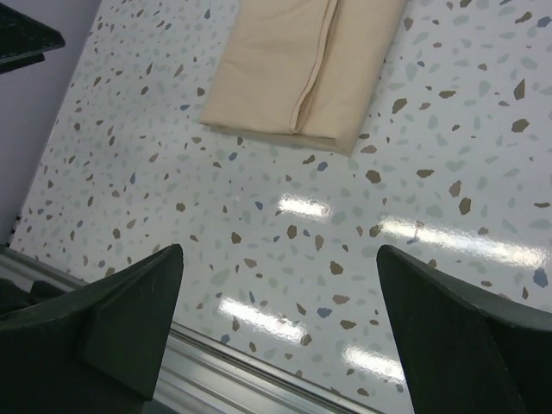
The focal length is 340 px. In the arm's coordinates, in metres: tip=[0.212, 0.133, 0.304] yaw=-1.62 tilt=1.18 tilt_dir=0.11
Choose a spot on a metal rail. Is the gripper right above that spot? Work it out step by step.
Metal rail: at (224, 363)
Where the gripper would land: (370, 288)
Error right in the image ≈ -0.201 m
Error up in the image ≈ -0.096 m
Image right, in the arm's axes = (cos(yaw), sin(yaw)) = (cos(-1.62), sin(-1.62)) = (-0.049, -0.999)
Image up, in the arm's axes = (-sin(yaw), cos(yaw)) = (0.999, -0.049)
Move = error right × image right + error up × image up = -0.201 × (-0.049, -0.999) + (-0.096) × (0.999, -0.049) = (-0.086, 0.206) m
Target = tip + move = (0.212, 0.133) + (-0.086, 0.206) = (0.126, 0.339) m
Length of the move = √((-0.086)² + 0.206²) = 0.223 m
Lined up (within 0.02 m)? 0.223 ≥ 0.02, so no
